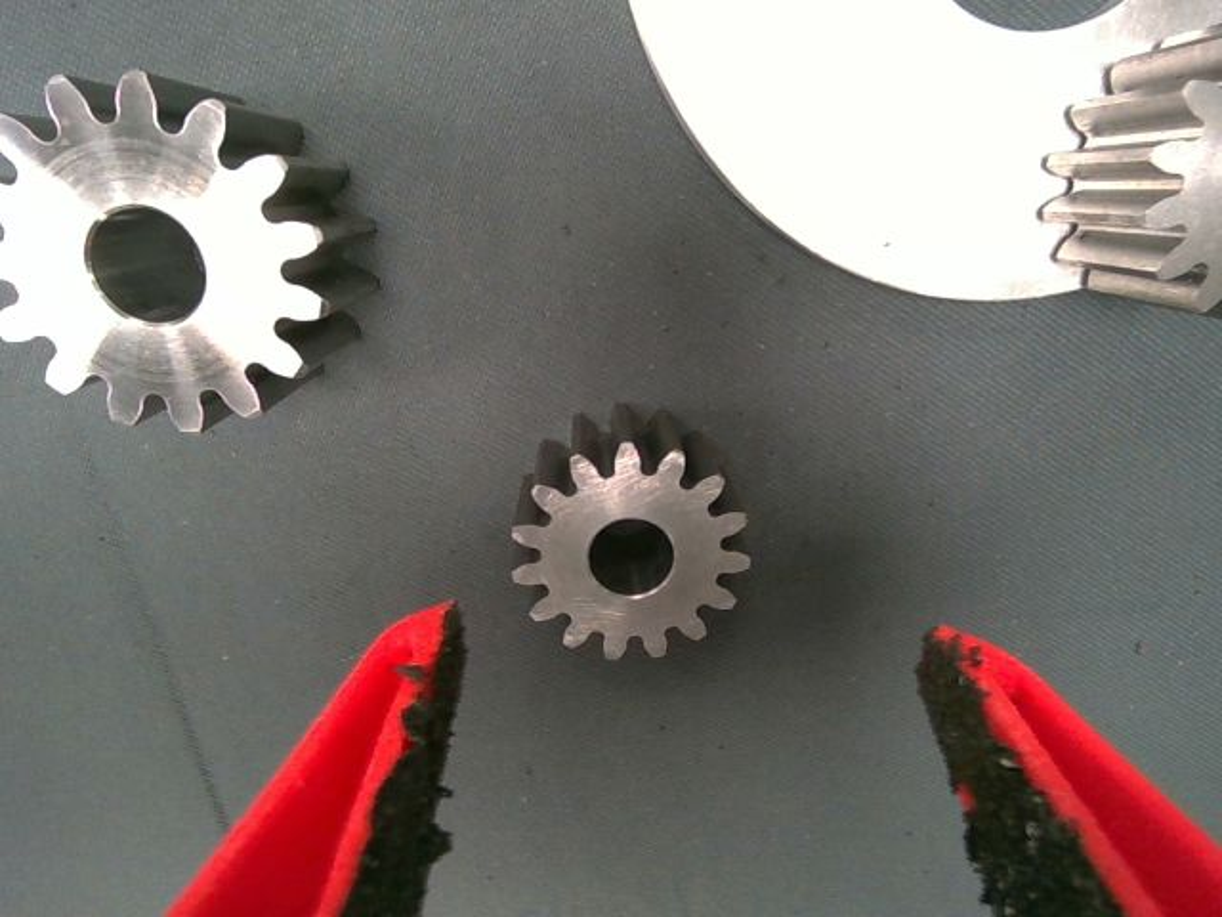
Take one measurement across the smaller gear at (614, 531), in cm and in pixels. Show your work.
True size ≈ 4.1 cm
Edge pixels: (512, 536), (743, 526)
Size in the image = √((743 - 512)² + (536 - 526)²) = 231 px
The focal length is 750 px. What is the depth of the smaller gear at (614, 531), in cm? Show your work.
Depth = focal length · true size / size in the image = 750 · 4.1 / 231 = 13.3 cm
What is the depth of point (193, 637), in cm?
16.2
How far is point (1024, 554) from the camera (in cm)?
16.6
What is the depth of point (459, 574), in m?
0.160
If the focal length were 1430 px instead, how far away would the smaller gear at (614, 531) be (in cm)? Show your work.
Depth = focal length · true size / size in the image = 1430 · 4.1 / 231 = 25.4 cm
